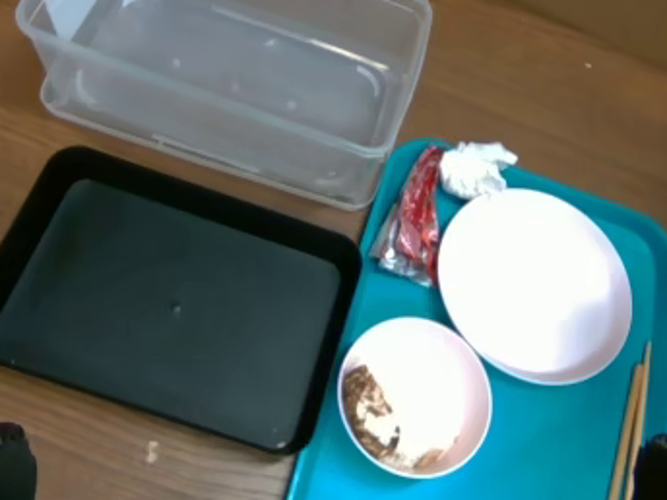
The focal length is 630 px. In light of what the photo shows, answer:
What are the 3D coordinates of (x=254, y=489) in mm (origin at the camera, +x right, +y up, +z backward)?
(-59, -180, -477)

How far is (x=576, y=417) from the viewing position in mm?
543

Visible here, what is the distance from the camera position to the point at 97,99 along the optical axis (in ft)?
1.814

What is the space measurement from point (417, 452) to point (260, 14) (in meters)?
0.446

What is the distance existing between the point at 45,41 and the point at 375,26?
296 millimetres

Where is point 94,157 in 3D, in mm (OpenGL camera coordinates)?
(-200, 77, -526)

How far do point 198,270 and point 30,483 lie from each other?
442mm

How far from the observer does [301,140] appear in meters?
0.501

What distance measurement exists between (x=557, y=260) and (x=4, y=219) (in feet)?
1.614

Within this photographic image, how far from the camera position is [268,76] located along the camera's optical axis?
0.624 metres

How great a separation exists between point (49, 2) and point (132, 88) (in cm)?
10.3

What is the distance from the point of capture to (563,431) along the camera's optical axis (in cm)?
53.7

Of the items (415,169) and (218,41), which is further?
(218,41)

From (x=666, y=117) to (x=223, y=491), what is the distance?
61.1cm

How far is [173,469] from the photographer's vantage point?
1.547 ft

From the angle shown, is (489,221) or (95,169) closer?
(95,169)

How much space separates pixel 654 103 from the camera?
27.94 inches

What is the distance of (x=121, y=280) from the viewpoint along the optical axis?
1.701ft

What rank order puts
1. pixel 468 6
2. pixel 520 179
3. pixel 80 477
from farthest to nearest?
pixel 468 6, pixel 520 179, pixel 80 477

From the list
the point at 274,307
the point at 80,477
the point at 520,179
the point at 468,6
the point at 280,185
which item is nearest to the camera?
the point at 80,477

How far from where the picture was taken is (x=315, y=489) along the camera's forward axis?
48.3 cm

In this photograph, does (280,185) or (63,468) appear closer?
(63,468)

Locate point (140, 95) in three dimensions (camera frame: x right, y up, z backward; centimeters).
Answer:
(-16.0, 12.8, -52.1)
